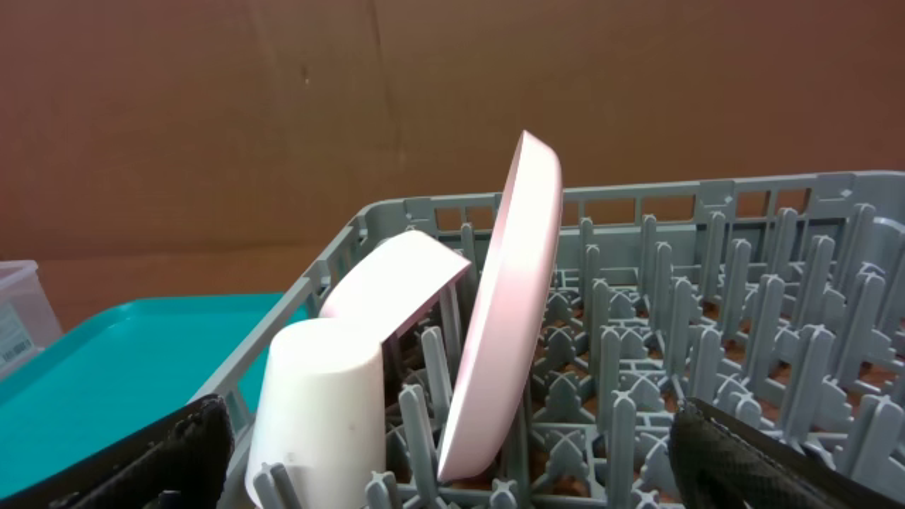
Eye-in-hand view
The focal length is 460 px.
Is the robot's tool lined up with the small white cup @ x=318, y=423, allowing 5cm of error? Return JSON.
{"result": false}

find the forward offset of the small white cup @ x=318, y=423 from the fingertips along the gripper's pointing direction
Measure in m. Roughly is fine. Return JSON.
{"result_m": 0.09}

